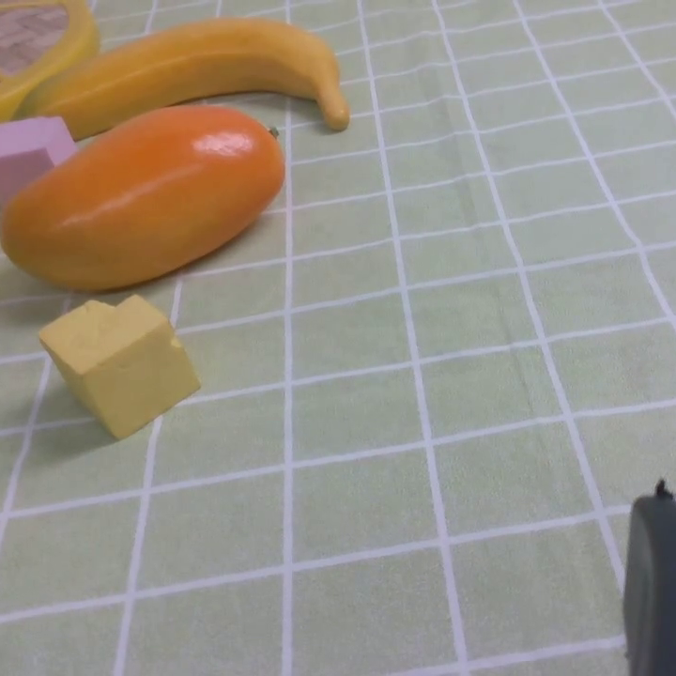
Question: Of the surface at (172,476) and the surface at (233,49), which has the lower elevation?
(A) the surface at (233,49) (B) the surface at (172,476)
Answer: (B) the surface at (172,476)

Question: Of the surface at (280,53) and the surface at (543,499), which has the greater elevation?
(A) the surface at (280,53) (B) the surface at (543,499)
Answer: (A) the surface at (280,53)

